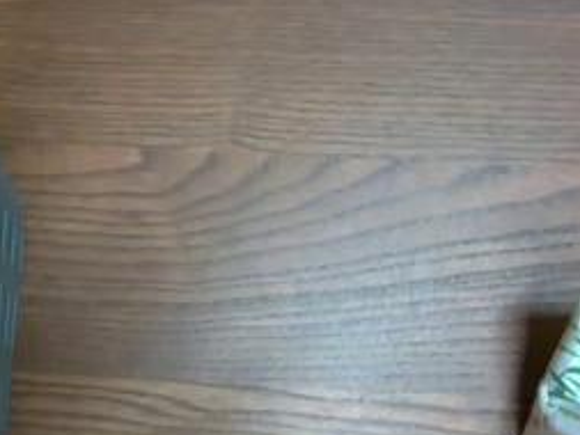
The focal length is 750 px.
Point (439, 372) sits 39 cm from the camera.
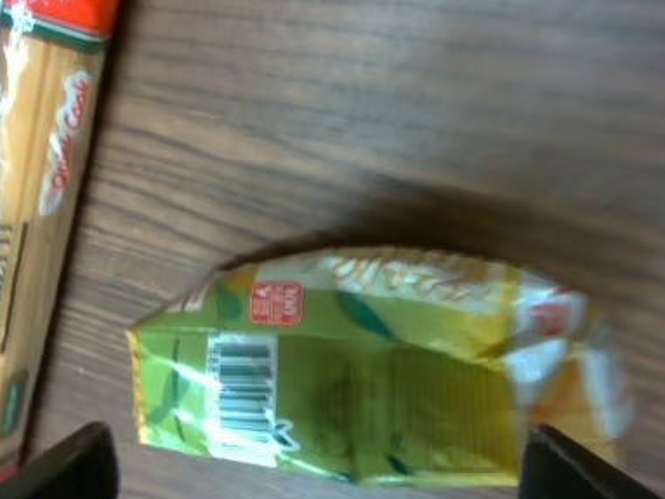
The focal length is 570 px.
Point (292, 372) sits 15 cm from the camera.
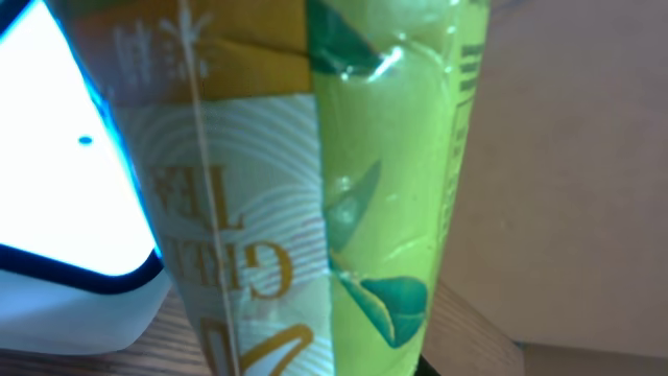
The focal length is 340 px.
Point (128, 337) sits 11 cm from the camera.
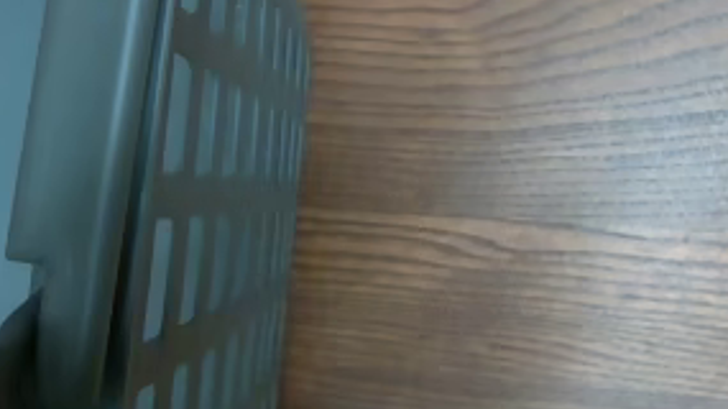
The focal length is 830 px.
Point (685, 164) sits 36 cm from the camera.
